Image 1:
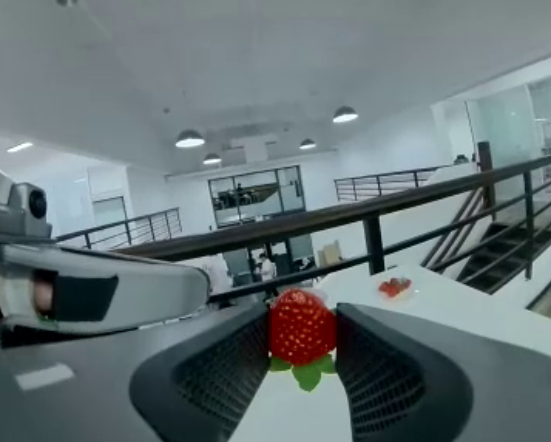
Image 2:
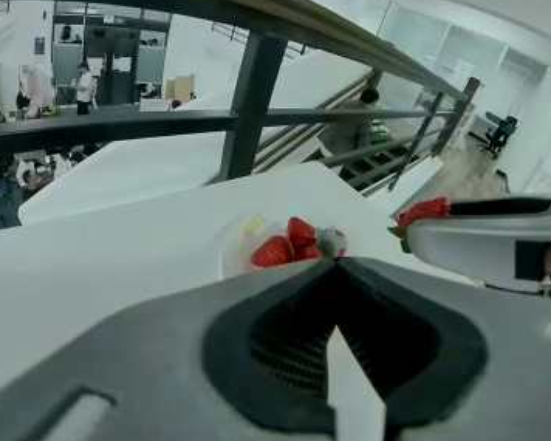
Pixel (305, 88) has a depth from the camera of 2.4 metres.
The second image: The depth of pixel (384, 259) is 0.3 metres.
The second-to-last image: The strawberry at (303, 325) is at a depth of 0.1 metres.
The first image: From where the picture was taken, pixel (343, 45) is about 3.3 metres away.
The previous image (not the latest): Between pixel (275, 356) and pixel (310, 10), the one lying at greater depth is pixel (310, 10).
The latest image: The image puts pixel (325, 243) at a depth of 0.2 metres.
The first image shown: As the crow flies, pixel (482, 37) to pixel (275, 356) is 4.1 metres.
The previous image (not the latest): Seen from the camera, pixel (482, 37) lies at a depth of 1.8 metres.
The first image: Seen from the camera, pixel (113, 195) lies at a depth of 4.8 metres.
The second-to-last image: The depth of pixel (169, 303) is 0.1 metres.
